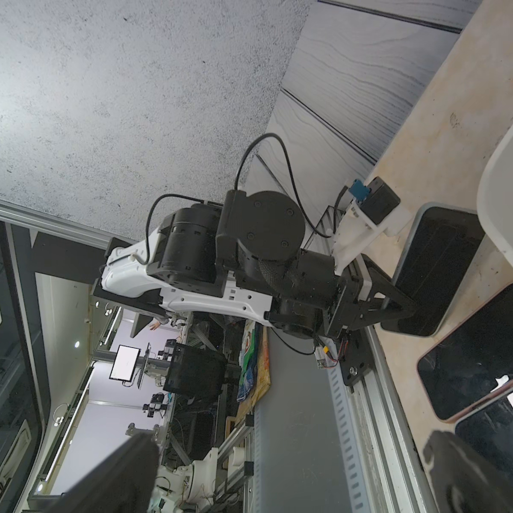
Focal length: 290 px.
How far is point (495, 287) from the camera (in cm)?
29.5
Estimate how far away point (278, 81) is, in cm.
51.9
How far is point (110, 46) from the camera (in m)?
0.475
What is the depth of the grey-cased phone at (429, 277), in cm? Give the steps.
Actual span ≈ 14.4 cm
Endpoints: (408, 335), (456, 207)
Apparent span = √((456 - 408)² + (335 - 207)²) = 137 px
Depth = focal length · actual span / apparent span = 290 · 14.4 / 137 = 30.5 cm
